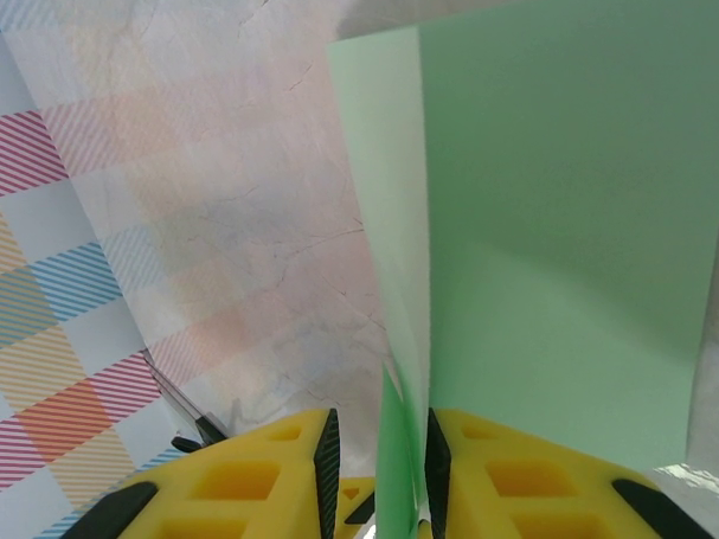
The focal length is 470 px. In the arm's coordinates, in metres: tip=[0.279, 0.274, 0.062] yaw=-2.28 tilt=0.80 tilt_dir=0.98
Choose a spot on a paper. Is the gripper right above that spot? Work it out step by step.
Paper: at (581, 106)
Spot straight below the gripper: (518, 316)
Offset right in the picture ≈ 0.006 m
Offset up in the picture ≈ 0.057 m
Picture right, in the arm's axes = (cos(yaw), sin(yaw)) = (cos(-2.28), sin(-2.28)) = (-0.651, -0.759)
Picture up, in the arm's axes = (-sin(yaw), cos(yaw)) = (0.759, -0.651)
Move = offset right × picture right + offset up × picture up = 0.006 × (-0.651, -0.759) + 0.057 × (0.759, -0.651) = (0.039, -0.042) m
Goal = tip + move = (0.279, 0.274) + (0.039, -0.042) = (0.318, 0.232) m
Distance to move = √(0.039² + (-0.042)²) = 0.057 m
Lined up (within 0.02 m)? 0.057 ≥ 0.02, so no
